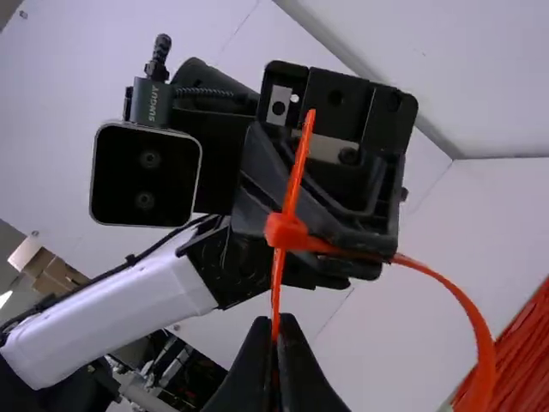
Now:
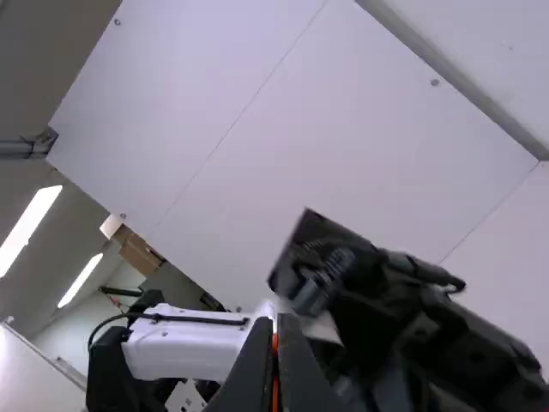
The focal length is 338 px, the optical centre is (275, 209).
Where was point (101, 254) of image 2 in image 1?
[10, 292]
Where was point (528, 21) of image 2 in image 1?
[435, 28]
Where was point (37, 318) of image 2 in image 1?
out of view
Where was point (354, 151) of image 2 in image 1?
hidden
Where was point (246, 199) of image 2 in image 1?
hidden
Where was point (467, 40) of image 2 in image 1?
[386, 47]
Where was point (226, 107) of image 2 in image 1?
hidden
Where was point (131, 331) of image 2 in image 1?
moved
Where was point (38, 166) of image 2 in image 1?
out of view
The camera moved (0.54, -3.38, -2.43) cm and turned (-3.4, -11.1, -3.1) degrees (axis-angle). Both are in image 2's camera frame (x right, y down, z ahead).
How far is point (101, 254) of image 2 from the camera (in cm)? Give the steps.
Same point in image 1: (10, 292)
Lens distortion: small
Without the rotation = (10, 292) rotated by (3.4, 11.1, 3.1) degrees = (102, 252)
Parallax in y = 252 − 254 = -2 px, too small to triangulate
Depth by eye ≈ 430.2 cm
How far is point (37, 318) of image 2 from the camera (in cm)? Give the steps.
Same point in image 1: out of view, so can't triangulate
Depth by eye ≈ 405.5 cm
